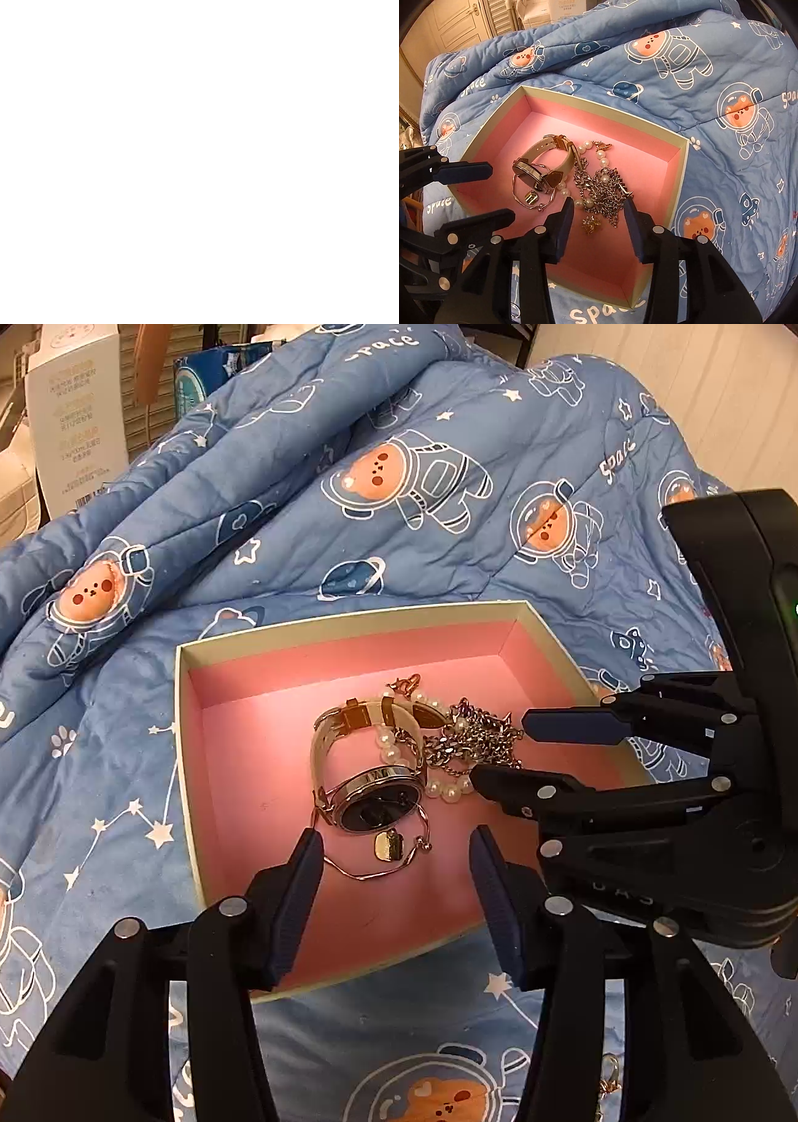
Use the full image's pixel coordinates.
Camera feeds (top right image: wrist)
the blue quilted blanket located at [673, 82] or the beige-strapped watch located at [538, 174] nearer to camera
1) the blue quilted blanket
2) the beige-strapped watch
2
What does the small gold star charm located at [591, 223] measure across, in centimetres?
1.4 centimetres
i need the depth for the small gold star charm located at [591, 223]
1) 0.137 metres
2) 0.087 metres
1
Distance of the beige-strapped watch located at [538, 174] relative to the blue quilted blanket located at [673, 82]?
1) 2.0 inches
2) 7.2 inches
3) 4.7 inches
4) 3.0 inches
2
